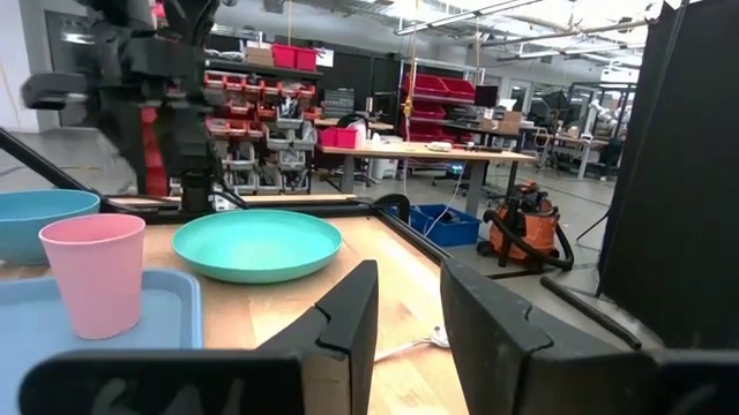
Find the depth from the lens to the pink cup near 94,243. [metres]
About 0.328 m
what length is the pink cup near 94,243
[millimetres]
About 126 mm
